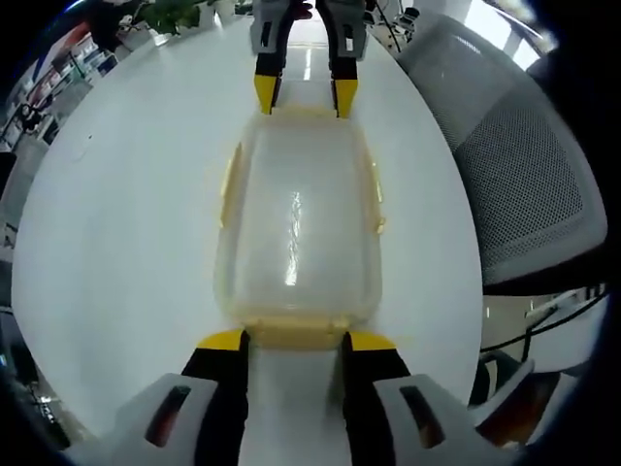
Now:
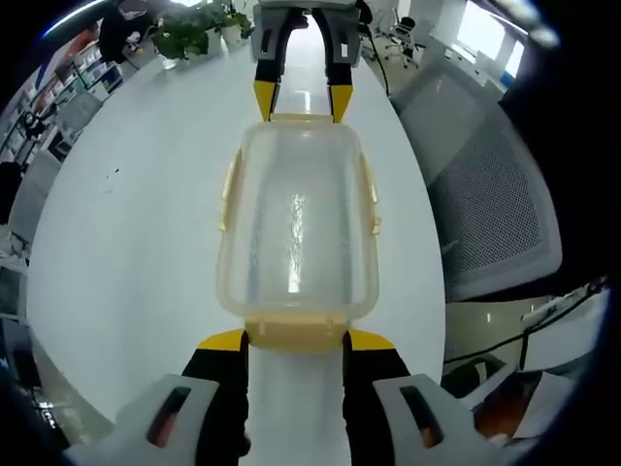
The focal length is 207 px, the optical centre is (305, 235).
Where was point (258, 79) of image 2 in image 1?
moved
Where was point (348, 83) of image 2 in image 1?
moved
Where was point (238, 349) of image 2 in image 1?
on the gripper
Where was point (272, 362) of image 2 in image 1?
hidden
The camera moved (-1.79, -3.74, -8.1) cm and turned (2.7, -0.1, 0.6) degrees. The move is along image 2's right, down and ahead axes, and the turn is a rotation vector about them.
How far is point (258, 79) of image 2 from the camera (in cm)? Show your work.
Same point in image 1: it moved, so can't triangulate
Depth ≈ 14.8 cm
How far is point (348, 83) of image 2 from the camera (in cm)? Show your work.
Same point in image 1: it moved, so can't triangulate
Depth ≈ 14.8 cm
